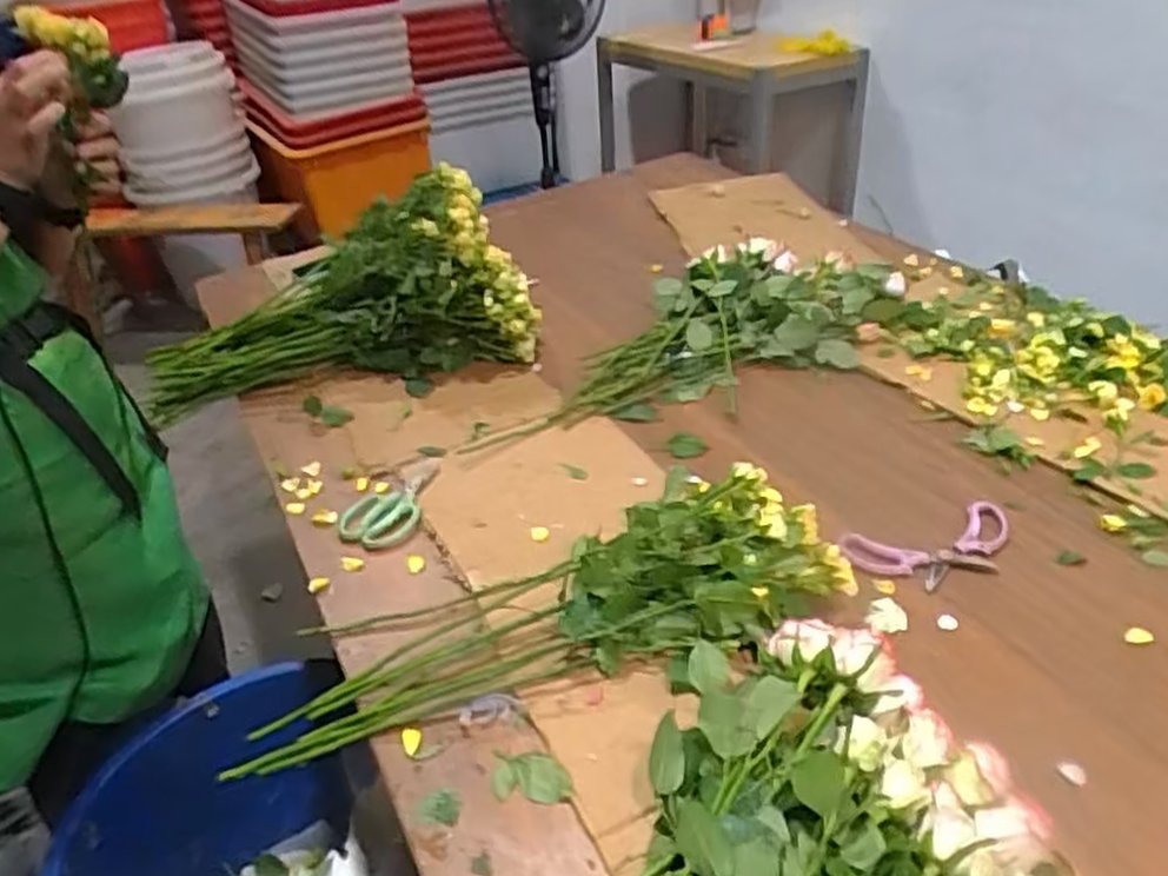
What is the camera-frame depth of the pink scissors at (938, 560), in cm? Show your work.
Edge pixels: (851, 564), (1009, 524)
Physical size parallel to the image plane ≈ 17.7 cm
Size in pixels = √((1009 - 851)² + (564 - 524)²) = 163 px
Focal length ≈ 870 px
Depth = focal length × physical size / size in pixels = 870 × 17.7 / 163 = 94.5 cm
